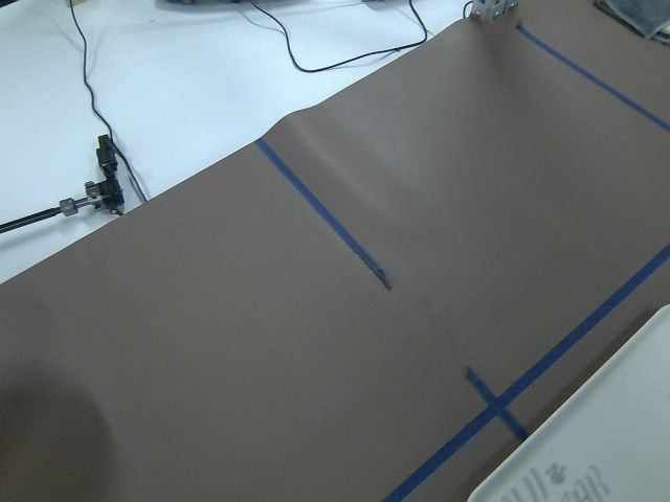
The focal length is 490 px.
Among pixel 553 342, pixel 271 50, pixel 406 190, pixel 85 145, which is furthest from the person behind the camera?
pixel 271 50

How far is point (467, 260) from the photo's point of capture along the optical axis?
0.496 m

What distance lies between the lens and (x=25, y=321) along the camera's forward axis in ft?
1.536

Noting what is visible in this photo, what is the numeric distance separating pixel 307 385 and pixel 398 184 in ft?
0.799

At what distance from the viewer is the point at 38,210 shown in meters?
0.538

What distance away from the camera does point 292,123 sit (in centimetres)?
59.3

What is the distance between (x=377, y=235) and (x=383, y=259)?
3.0 centimetres

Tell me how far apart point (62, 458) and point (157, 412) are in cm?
8.3

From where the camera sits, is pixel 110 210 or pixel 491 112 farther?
pixel 491 112

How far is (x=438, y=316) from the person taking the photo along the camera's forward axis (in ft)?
1.528

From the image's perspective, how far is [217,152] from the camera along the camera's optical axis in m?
0.575

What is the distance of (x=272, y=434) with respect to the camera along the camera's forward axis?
1.360 feet

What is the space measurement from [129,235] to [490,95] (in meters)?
0.461

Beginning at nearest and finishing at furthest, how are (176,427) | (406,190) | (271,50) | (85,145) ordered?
(176,427)
(406,190)
(85,145)
(271,50)

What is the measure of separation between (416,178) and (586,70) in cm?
29.5

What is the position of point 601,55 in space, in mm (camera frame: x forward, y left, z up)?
(646, -354, 264)

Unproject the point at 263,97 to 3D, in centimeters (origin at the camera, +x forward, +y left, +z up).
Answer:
(62.1, 9.2, 19.9)

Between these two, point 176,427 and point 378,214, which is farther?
point 378,214

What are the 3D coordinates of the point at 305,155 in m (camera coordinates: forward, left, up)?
(0.569, 0.035, 0.115)

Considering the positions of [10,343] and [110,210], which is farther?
[110,210]

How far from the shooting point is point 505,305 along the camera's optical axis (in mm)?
471

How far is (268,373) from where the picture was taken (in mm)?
440

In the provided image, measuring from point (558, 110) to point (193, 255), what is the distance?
467 millimetres
